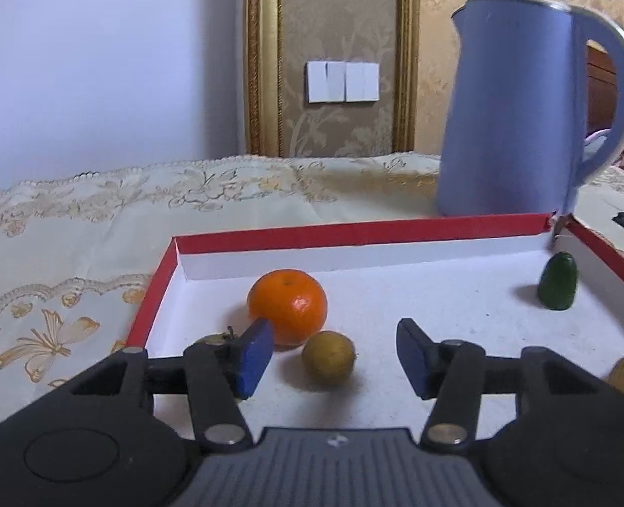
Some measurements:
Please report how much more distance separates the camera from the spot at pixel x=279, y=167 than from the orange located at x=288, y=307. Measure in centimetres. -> Around 31.9 cm
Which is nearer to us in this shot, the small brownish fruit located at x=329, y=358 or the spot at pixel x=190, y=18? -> The small brownish fruit located at x=329, y=358
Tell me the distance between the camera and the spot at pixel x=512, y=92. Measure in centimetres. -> Around 27.6 cm
